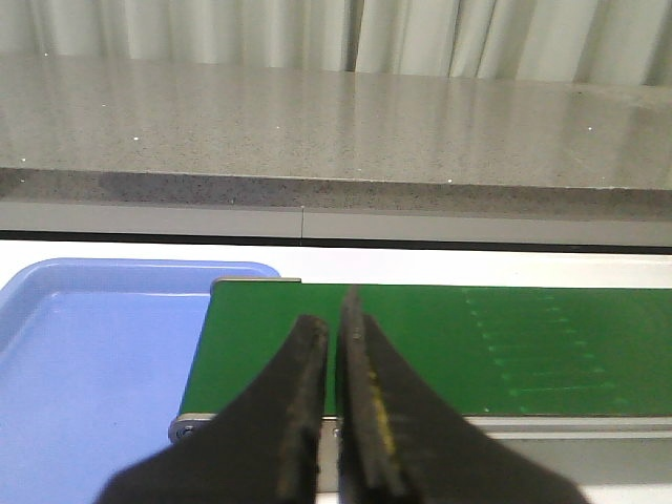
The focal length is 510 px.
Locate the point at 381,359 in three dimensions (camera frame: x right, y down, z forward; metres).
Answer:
(0.008, 0.023, 0.092)

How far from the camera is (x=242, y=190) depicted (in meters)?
0.612

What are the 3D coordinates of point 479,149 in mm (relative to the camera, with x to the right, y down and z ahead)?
(205, -114, 742)

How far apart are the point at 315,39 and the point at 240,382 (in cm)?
93.3

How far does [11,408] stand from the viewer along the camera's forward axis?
1.317 ft

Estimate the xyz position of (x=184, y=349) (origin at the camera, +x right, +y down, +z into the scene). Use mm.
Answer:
(-139, 110, 472)

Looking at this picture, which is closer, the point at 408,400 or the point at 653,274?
the point at 408,400

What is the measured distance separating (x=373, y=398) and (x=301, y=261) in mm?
546

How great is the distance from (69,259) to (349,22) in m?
0.807

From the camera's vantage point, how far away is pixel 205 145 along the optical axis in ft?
2.244

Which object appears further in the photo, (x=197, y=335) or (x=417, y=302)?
(x=197, y=335)

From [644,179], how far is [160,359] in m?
0.608

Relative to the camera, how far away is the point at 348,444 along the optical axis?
89 mm

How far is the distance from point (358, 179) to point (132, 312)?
0.287 m

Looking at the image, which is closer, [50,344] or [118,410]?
[118,410]

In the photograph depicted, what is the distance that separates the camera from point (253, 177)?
1.981ft

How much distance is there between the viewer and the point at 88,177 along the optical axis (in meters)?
0.593

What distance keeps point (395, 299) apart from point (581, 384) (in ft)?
0.505

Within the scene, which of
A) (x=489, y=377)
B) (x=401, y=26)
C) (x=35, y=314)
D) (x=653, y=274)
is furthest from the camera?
(x=401, y=26)

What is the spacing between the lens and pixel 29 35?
1.122 m

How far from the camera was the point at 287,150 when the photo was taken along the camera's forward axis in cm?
68.9

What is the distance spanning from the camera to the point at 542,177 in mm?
652

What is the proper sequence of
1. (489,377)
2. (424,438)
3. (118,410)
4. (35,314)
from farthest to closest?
(35,314)
(118,410)
(489,377)
(424,438)
